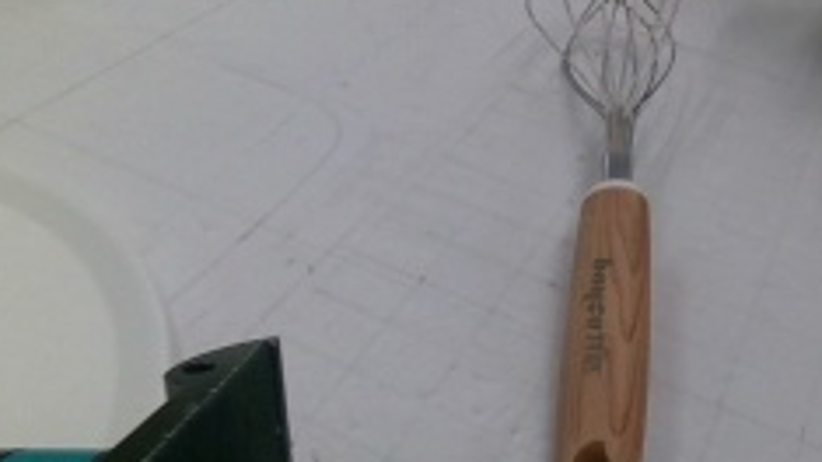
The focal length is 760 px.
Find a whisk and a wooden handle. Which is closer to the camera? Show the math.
Whisk: pixel (603, 22), depth ≈ 37.2 cm
Wooden handle: pixel (603, 369), depth ≈ 19.4 cm
Depths: 19.4 < 37.2
Closer: wooden handle
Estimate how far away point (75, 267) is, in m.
0.205
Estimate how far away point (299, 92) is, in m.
0.296
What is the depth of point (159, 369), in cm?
18.5
